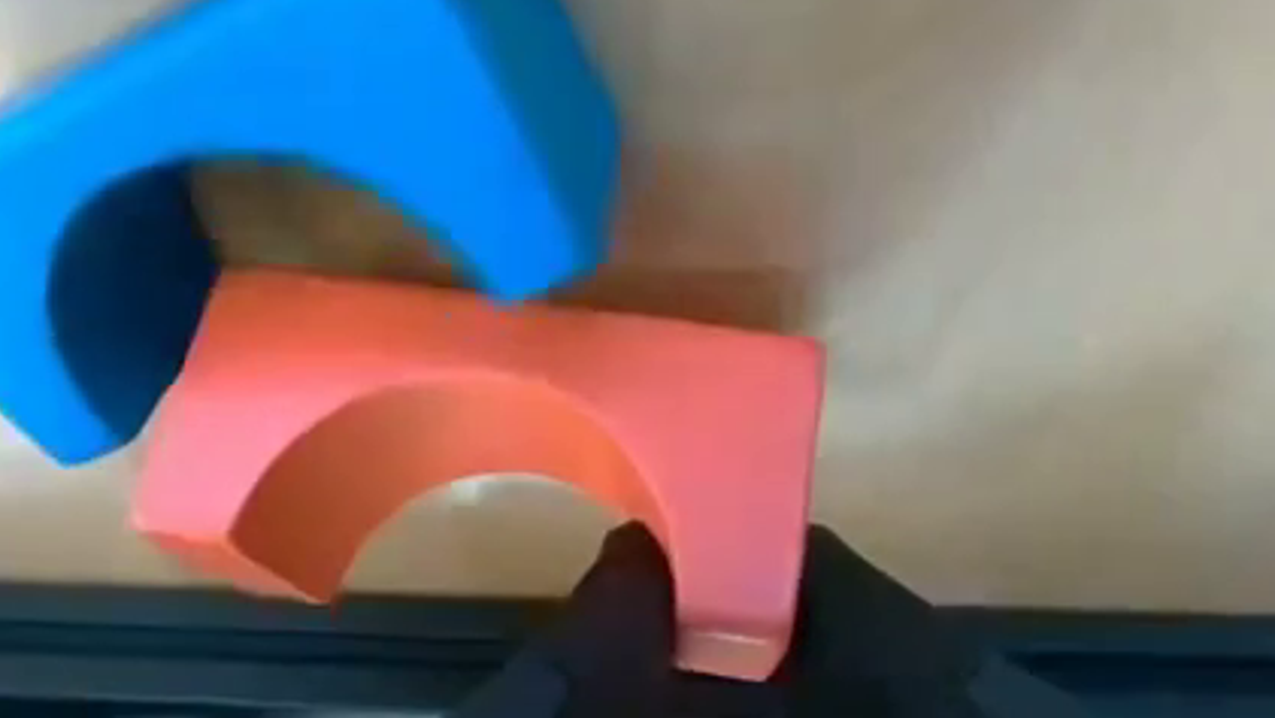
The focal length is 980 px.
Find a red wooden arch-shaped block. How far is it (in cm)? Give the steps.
Pixel: (364, 392)
Edges: (155, 422), (806, 513)
Size in pixels = sqrt((806 - 155)^2 + (513 - 422)^2) = 657 px
True size ≈ 6.1 cm
Depth = focal length * true size / size in pixels = 980 * 6.1 / 657 = 9.1 cm
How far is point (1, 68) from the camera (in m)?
0.098
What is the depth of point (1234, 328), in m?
0.110
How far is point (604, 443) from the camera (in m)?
0.092
